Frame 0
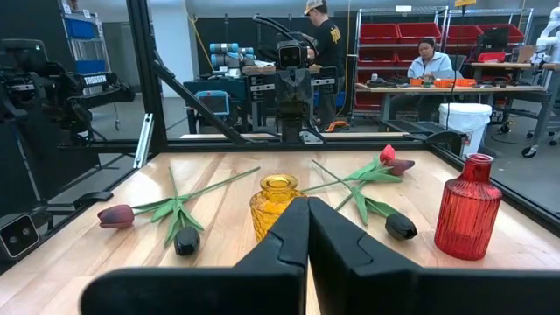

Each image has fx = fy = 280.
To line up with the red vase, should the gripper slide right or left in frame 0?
Right.
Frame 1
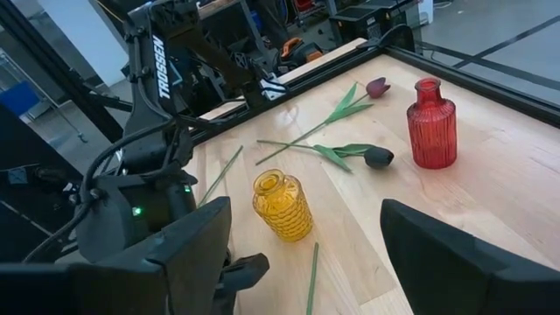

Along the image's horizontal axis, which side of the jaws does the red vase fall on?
Right.
